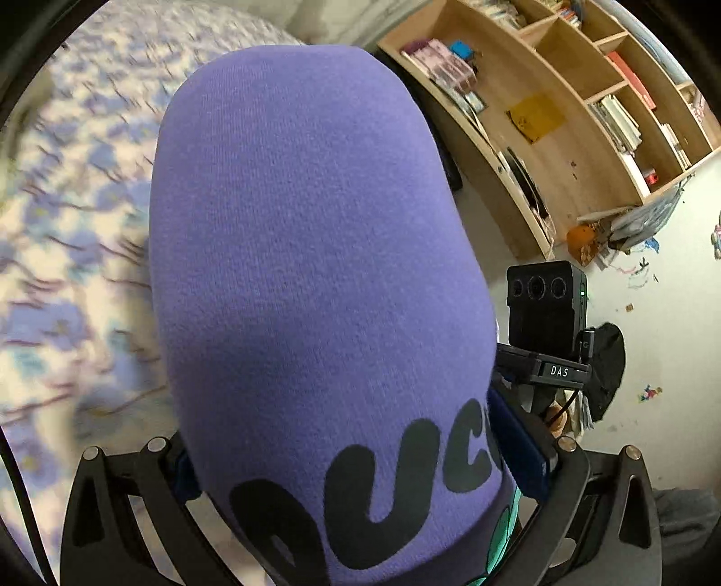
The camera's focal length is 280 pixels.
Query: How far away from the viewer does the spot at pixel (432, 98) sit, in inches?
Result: 34.1 inches
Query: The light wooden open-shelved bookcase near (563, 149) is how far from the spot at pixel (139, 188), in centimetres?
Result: 152.8 centimetres
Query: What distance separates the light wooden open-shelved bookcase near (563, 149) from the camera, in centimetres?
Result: 89.7 centimetres
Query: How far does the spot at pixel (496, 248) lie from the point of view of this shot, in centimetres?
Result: 116.3 centimetres
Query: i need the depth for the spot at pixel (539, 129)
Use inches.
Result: 36.0 inches
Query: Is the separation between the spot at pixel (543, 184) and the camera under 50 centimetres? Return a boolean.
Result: false
